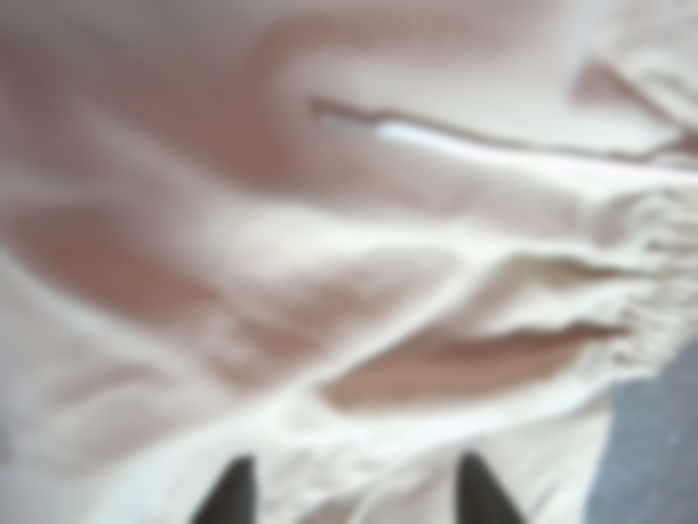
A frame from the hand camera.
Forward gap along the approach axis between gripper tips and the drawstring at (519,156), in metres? Approx. 0.075m
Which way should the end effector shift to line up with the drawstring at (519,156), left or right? Right
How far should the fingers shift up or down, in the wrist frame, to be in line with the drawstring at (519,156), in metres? 0.041m up
